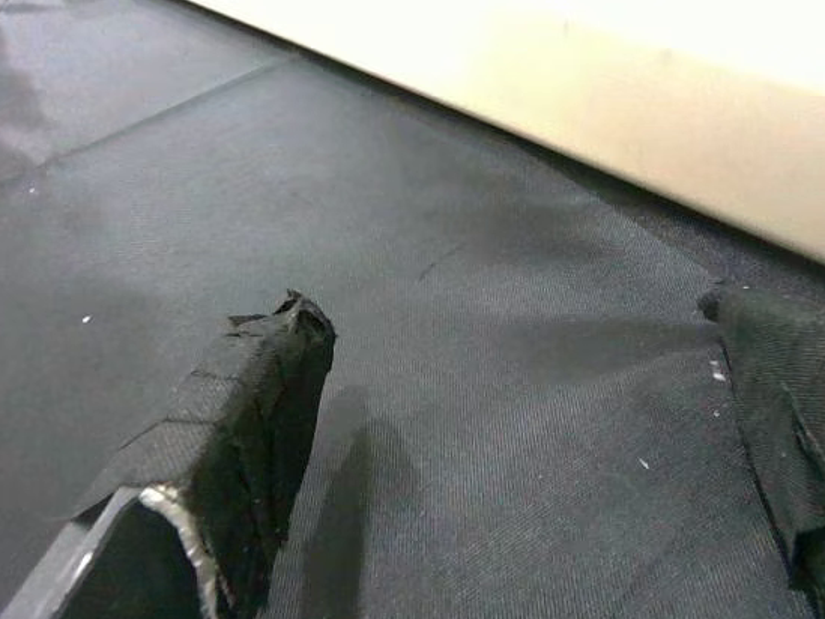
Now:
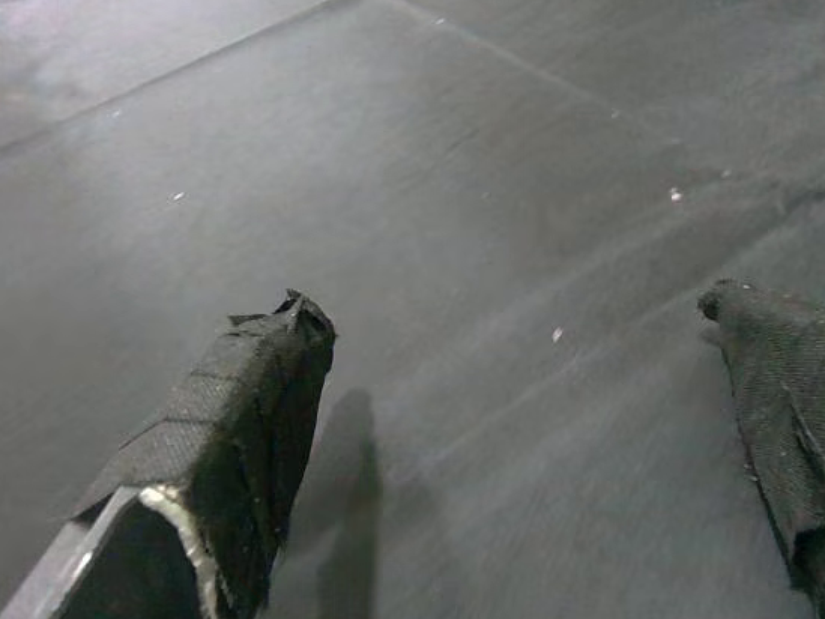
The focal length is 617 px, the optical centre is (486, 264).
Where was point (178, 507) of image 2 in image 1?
on the gripper
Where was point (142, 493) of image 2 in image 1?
on the gripper
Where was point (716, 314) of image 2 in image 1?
on the gripper
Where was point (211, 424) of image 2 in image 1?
on the gripper
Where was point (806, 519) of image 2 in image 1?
on the gripper
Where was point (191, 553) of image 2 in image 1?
on the gripper
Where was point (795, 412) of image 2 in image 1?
on the gripper
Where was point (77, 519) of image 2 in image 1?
on the gripper
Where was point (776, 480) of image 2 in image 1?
on the gripper
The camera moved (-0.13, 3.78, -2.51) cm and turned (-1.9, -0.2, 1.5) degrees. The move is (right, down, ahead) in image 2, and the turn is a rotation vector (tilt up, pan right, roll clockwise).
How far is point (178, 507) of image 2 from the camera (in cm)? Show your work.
Match in image 1: it moves with the camera, so can't triangulate
Depth by eye ≈ 6.0 cm
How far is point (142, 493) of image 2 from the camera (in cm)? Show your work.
Match in image 1: it moves with the camera, so can't triangulate
Depth by eye ≈ 5.8 cm
